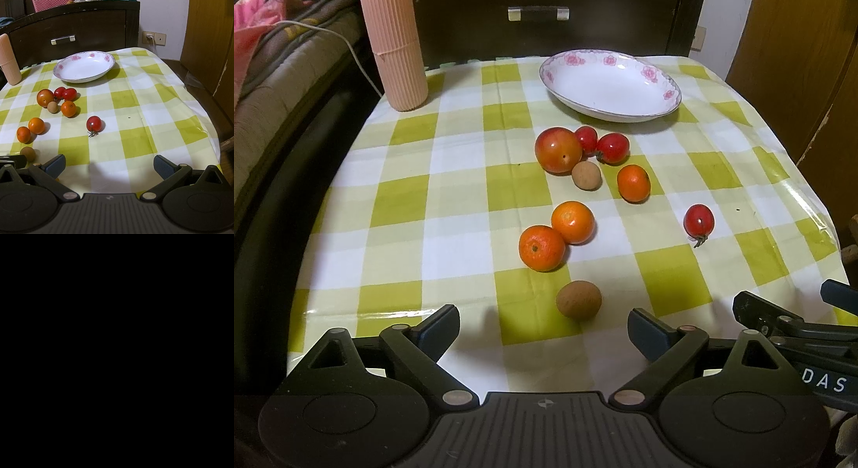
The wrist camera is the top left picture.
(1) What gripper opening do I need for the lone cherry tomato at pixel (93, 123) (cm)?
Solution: 2.7 cm
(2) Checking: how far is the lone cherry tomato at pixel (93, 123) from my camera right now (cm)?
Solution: 23.3 cm
